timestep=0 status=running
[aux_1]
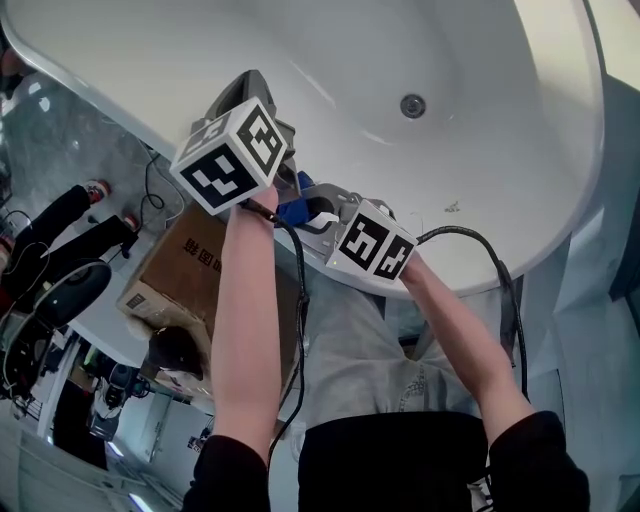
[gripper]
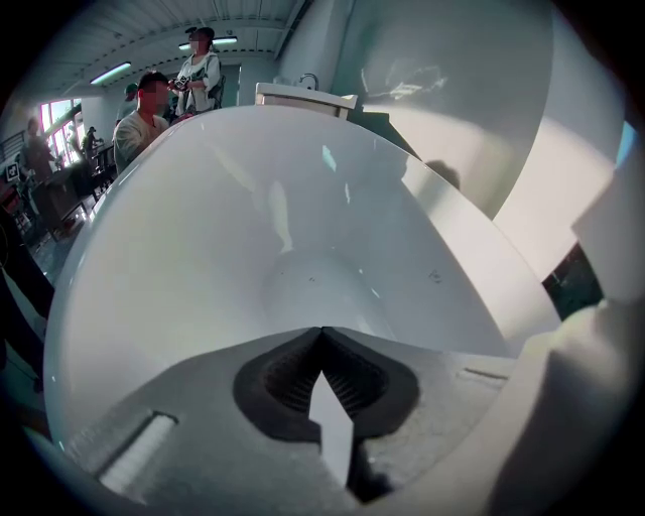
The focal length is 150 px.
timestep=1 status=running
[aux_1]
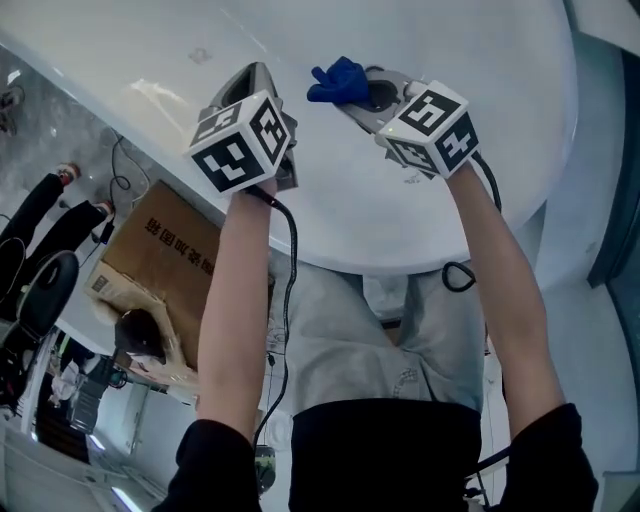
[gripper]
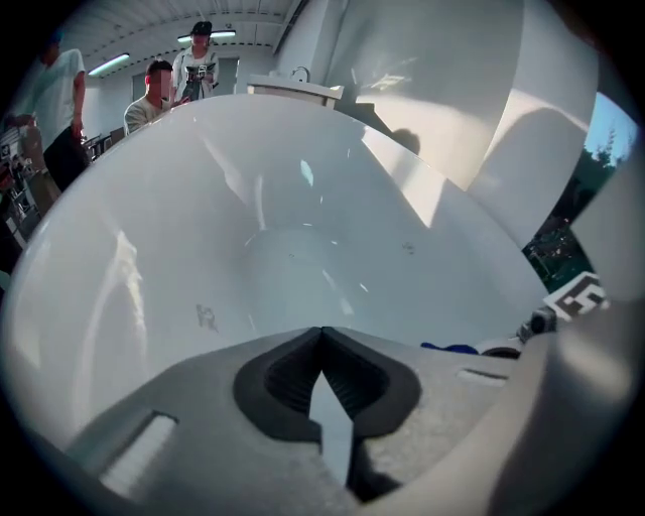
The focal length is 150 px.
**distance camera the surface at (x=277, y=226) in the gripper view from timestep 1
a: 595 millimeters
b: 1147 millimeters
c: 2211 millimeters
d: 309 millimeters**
a

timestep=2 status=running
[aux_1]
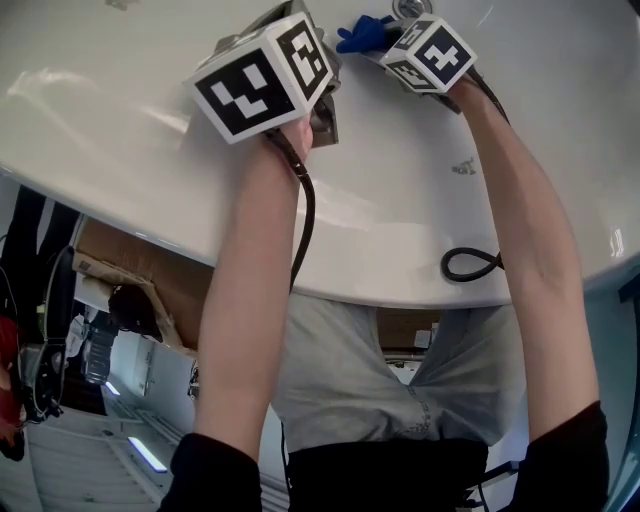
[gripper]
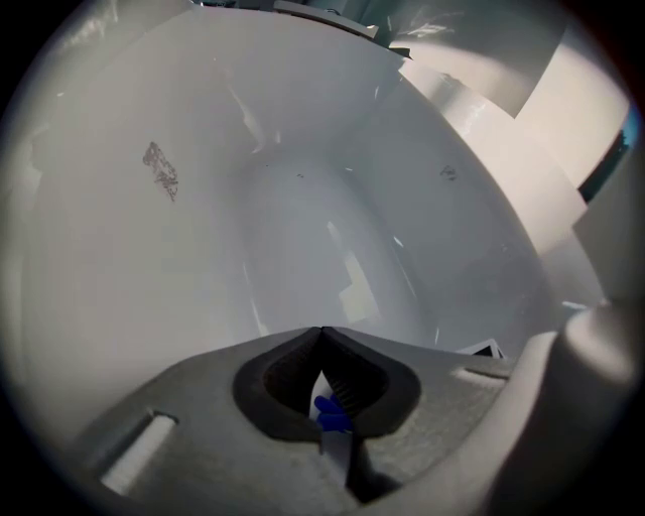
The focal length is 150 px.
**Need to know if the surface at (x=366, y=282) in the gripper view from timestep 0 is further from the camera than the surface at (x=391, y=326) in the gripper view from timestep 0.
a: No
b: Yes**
b

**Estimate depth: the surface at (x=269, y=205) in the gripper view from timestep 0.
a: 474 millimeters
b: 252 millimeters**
a

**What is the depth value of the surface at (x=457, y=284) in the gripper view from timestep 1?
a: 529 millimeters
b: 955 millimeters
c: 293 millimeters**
c

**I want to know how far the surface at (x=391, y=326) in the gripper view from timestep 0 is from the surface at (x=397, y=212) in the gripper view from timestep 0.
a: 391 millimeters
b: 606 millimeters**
a

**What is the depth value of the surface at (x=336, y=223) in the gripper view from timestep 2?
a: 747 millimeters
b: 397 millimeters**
b

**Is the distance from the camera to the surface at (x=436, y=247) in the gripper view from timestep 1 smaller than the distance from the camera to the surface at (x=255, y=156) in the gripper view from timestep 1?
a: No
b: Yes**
b

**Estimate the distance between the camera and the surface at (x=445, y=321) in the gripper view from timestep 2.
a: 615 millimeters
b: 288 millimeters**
b

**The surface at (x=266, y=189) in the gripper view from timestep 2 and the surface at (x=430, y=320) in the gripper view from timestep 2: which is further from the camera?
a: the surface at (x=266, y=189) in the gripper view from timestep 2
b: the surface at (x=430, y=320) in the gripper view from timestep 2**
a

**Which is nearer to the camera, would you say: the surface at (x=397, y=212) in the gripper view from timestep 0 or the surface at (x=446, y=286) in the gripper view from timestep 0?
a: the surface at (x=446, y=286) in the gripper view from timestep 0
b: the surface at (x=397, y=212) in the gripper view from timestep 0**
a

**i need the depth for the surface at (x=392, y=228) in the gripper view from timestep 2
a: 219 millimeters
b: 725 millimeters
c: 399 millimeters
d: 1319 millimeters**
c

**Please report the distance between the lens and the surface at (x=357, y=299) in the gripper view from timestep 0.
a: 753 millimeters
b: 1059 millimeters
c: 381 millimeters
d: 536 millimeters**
d

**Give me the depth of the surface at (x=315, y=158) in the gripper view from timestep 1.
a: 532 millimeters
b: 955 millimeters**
a

